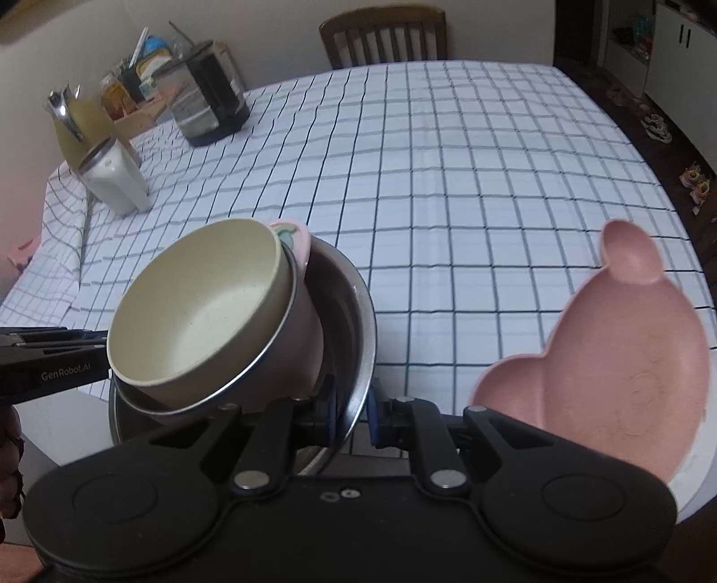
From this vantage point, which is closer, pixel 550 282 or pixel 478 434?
pixel 478 434

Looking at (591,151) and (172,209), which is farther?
(172,209)

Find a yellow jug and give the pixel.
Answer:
[76, 121]

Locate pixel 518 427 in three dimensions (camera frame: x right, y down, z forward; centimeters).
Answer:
(4.4, 3.2, 7.6)

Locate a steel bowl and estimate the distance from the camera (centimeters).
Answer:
(361, 323), 14.4 centimeters

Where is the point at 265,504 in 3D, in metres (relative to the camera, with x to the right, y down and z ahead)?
(-0.015, 0.035, 0.050)

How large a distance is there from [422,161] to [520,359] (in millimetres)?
285

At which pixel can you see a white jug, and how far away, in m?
[114,180], 0.400 m

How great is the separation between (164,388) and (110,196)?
515mm

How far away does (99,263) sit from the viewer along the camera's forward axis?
0.443m

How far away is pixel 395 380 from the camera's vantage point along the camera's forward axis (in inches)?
10.19

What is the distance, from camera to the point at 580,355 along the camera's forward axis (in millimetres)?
201

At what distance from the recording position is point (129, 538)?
33 mm

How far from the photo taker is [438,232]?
321mm

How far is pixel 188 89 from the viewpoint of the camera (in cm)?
43.3

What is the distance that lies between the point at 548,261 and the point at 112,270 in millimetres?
579

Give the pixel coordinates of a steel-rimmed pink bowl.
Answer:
[305,341]

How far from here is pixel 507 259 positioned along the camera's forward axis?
0.289 meters

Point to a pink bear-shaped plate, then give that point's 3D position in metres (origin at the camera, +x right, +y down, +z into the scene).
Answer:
(628, 354), at (0.219, 0.039, 0.196)

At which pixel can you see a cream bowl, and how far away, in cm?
[197,305], 17.4 cm

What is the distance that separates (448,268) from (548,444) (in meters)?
0.245

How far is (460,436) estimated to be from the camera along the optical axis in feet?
0.277

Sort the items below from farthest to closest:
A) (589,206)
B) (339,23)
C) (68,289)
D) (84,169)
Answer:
(339,23), (68,289), (84,169), (589,206)
